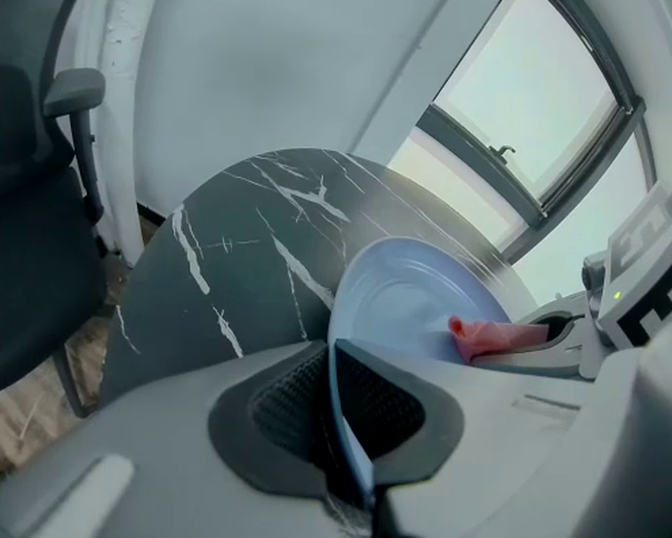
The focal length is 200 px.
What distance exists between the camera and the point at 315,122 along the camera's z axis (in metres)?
0.422

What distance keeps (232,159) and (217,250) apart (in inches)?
21.38

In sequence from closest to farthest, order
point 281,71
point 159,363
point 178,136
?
point 159,363 → point 281,71 → point 178,136

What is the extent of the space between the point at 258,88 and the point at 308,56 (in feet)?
0.485

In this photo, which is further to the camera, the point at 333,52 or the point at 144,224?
the point at 144,224

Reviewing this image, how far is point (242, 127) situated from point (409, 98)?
431mm

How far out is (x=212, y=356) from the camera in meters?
0.092

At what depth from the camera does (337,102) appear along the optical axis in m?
0.382

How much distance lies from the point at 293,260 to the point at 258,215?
0.175 ft

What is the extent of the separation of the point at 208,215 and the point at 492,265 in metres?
0.544

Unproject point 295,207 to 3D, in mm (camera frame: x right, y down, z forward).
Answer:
(-41, -62, 198)

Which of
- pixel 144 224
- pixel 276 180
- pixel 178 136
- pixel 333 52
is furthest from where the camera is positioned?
pixel 144 224

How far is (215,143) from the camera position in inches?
18.75

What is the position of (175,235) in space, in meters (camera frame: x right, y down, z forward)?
(-0.108, -0.020, 0.115)

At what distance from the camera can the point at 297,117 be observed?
0.415m

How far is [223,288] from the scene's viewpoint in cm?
11.5

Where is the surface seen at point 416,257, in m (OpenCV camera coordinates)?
(0.081, -0.011, 0.200)

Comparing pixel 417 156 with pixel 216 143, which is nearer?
pixel 216 143

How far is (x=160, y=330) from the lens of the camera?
84 millimetres

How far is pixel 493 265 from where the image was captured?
0.425 metres

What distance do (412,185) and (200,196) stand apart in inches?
18.45

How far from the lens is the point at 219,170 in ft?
1.777

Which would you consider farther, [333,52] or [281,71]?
[281,71]
